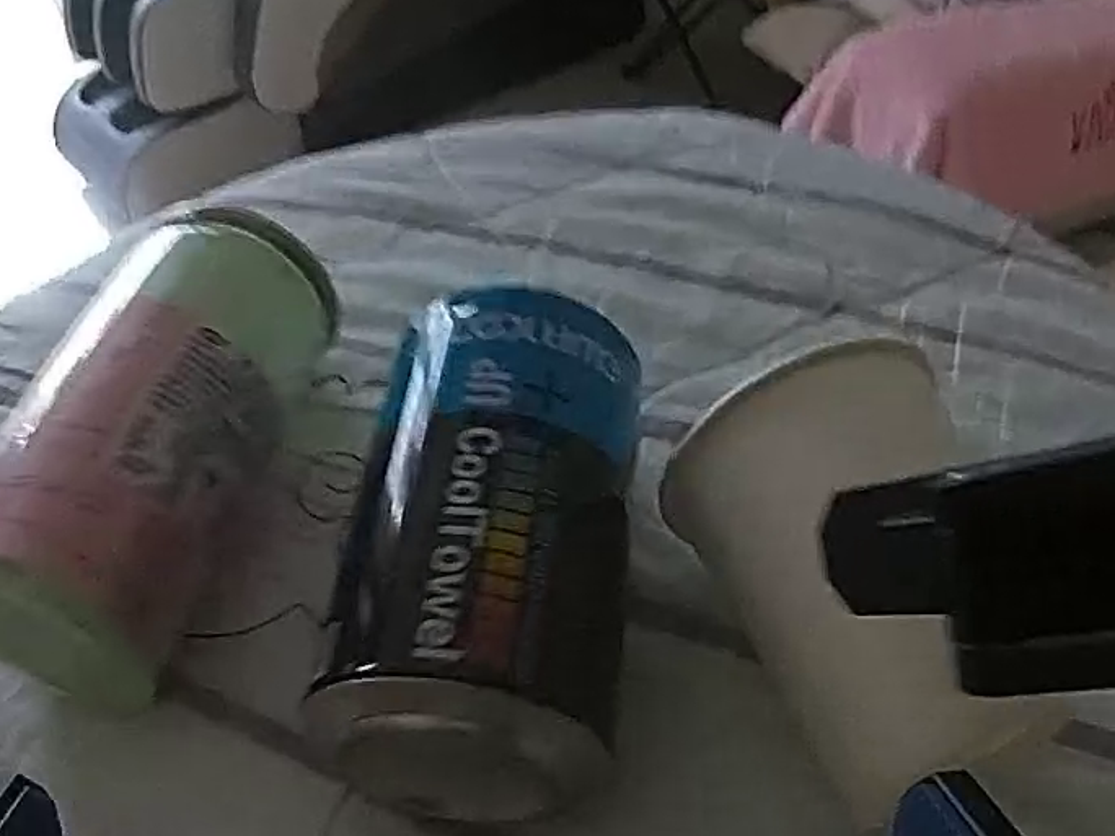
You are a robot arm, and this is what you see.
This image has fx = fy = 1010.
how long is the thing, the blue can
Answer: 4.7 inches
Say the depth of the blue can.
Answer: 6.8 inches
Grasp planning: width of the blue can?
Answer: 2.3 inches
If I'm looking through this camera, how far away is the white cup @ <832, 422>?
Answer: 7.6 inches
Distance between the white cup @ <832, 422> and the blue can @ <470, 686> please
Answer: 3.5 inches
